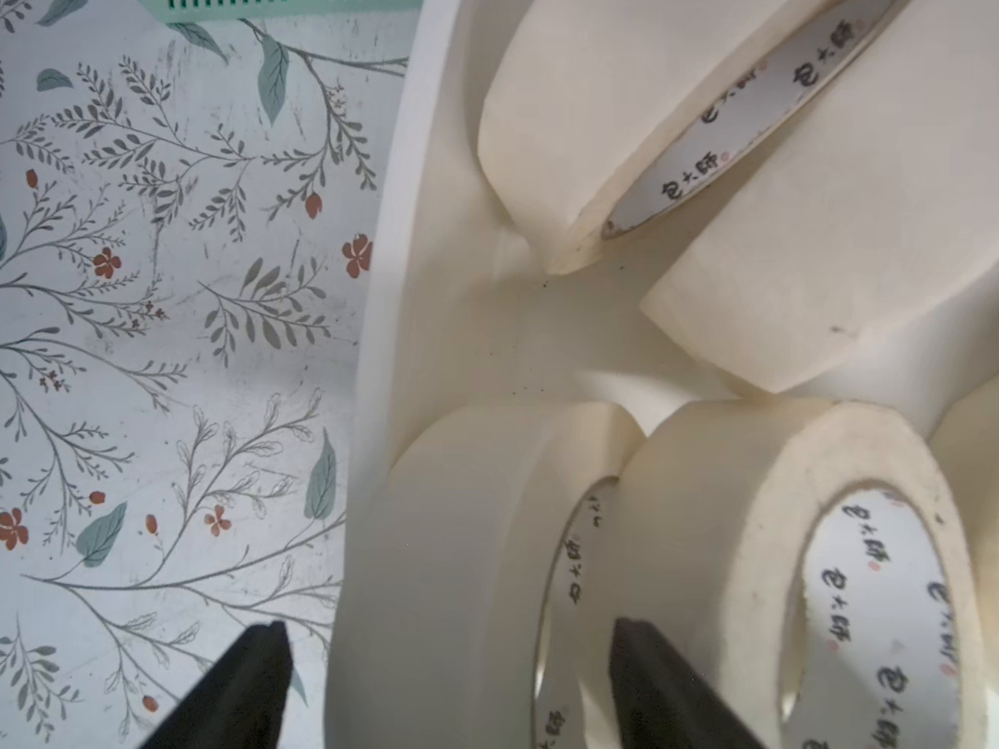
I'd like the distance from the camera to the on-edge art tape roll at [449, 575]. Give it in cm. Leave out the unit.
9.0

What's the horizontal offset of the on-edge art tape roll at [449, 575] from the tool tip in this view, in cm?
right: 0.1

